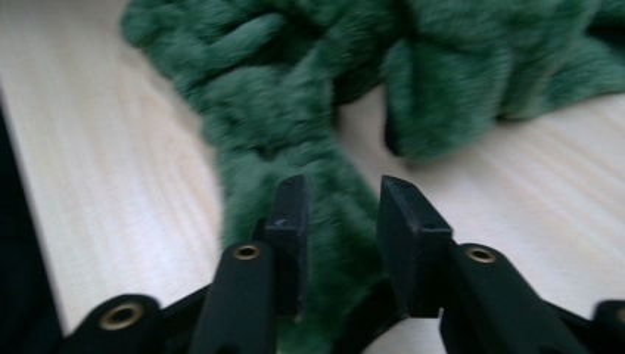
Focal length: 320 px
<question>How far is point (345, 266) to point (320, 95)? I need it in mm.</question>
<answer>75 millimeters</answer>
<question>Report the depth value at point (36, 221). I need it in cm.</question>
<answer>15.2 centimeters</answer>
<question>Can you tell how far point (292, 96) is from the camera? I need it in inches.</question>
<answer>5.5 inches</answer>
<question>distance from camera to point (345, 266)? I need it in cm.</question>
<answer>9.9 centimeters</answer>
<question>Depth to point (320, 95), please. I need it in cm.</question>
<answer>13.9 centimeters</answer>
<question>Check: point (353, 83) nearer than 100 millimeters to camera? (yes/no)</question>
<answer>no</answer>
